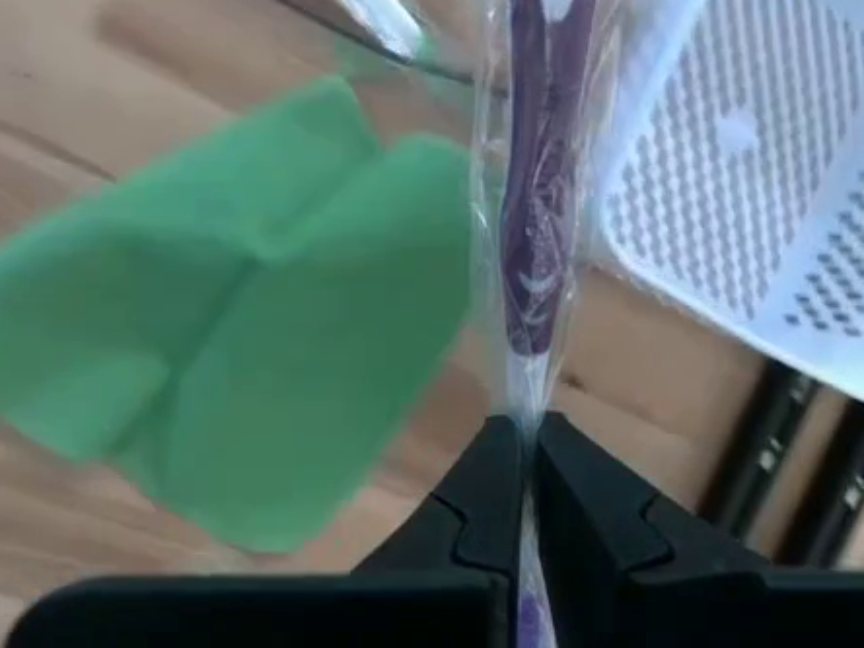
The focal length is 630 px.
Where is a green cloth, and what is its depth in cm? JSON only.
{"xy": [201, 331], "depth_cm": 23.0}
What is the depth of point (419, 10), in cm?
24.7
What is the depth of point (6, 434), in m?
0.240
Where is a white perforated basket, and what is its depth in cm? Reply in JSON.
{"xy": [837, 125], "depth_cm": 28.3}
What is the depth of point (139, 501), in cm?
25.4
